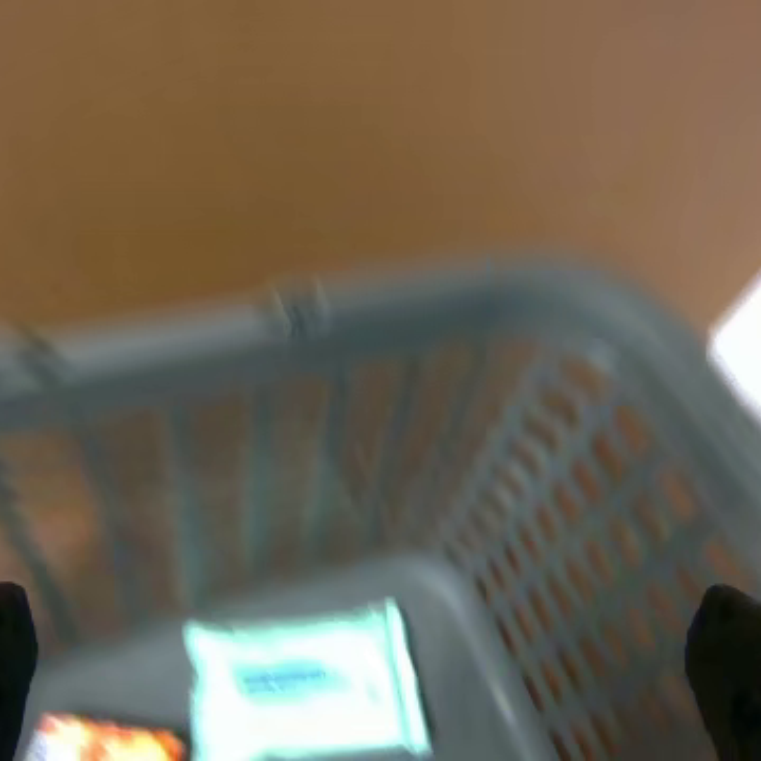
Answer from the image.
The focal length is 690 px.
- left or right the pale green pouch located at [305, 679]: Left.
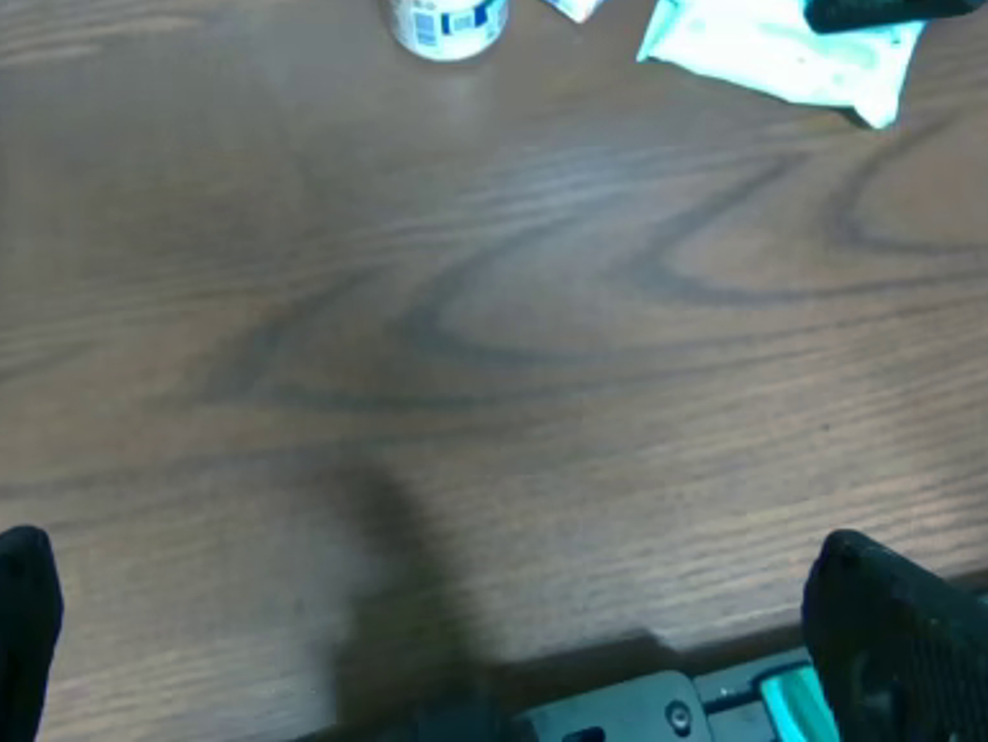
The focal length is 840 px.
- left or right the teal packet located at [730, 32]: Right.
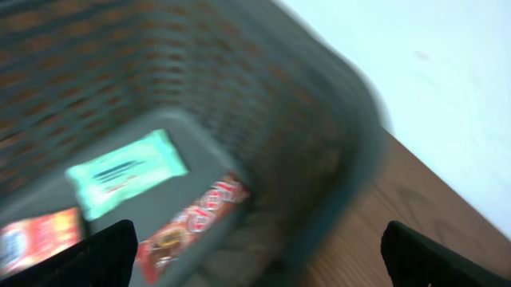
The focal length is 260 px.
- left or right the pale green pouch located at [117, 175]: Left.
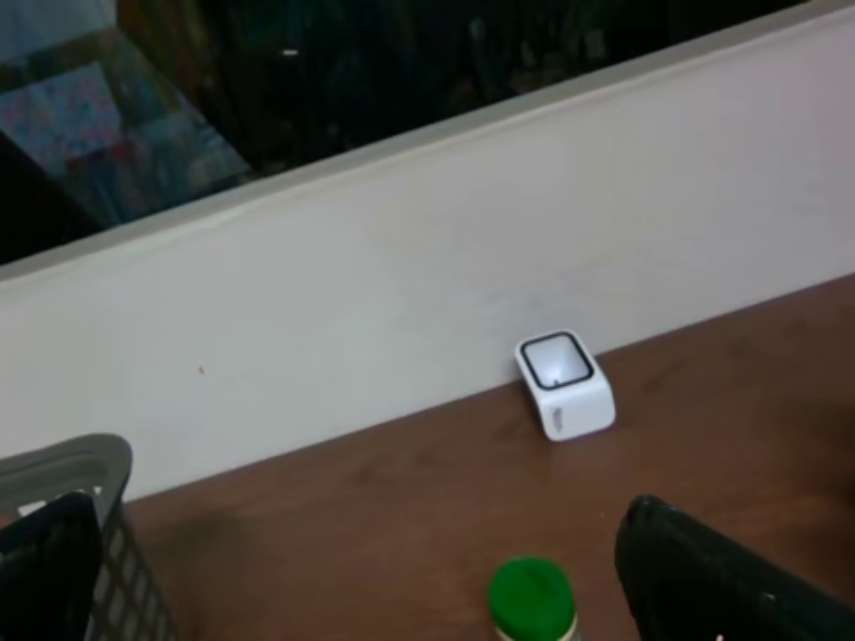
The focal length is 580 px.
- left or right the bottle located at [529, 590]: Right.
